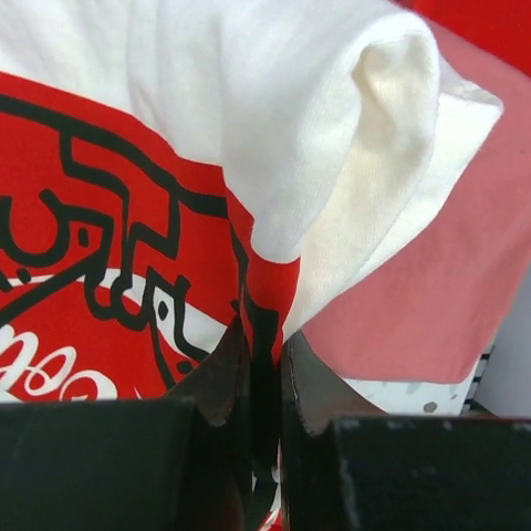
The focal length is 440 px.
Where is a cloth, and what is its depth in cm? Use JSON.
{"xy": [419, 321], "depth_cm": 30.5}
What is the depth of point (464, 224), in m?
0.28
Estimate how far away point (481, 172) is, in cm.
26.3
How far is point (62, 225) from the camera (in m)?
0.22
